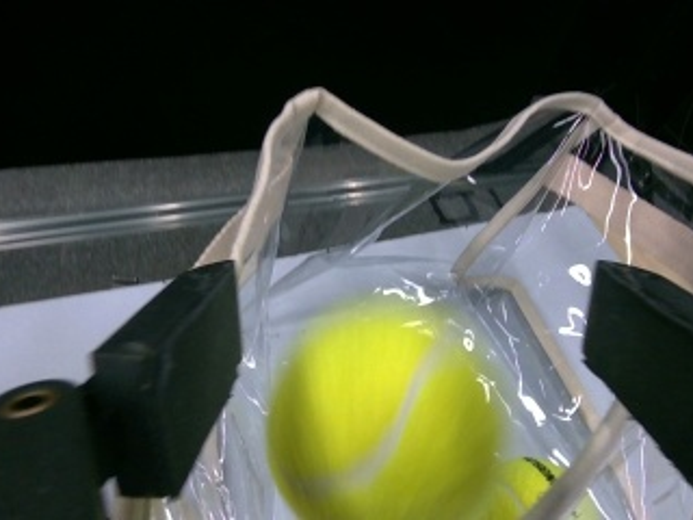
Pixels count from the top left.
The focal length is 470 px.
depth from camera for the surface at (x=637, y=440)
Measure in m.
Roughly 0.294 meters from the viewpoint.
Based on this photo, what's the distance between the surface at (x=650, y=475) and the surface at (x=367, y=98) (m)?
It's about 1.200 meters.
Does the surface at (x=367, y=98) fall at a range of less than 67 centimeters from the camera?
Nope
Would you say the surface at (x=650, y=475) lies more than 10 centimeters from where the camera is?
Yep
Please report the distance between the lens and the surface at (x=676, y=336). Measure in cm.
I'd say 6.8 centimeters.
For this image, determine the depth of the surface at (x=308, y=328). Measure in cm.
It's 34.3 centimeters away.
